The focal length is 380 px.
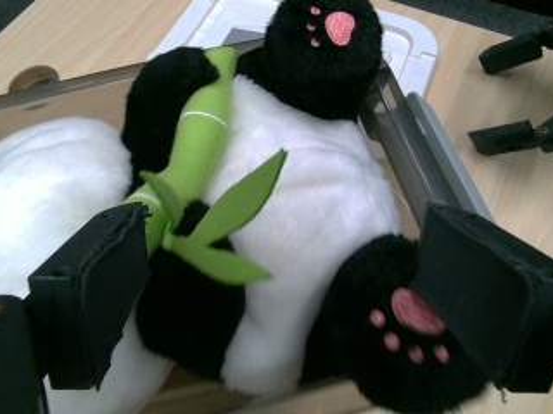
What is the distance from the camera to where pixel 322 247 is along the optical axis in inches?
5.05

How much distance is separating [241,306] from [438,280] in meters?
0.067

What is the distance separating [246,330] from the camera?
0.434ft

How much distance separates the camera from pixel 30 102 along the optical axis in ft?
0.569

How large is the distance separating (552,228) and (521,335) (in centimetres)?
26.6

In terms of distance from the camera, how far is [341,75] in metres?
0.151

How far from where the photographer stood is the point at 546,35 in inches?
12.00

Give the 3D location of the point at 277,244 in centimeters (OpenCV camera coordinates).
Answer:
(0.0, 1.3, 12.8)

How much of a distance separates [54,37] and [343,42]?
0.350m

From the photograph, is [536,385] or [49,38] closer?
[536,385]

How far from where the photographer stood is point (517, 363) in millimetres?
69

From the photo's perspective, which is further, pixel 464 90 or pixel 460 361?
pixel 464 90

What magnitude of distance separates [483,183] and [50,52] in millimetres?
412

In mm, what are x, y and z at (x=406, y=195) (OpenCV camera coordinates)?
(59, -5, 176)

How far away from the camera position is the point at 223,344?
0.133 meters

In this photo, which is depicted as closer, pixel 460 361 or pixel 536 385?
pixel 536 385

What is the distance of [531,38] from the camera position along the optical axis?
310mm

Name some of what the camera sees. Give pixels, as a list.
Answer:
- plush panda (263,214)
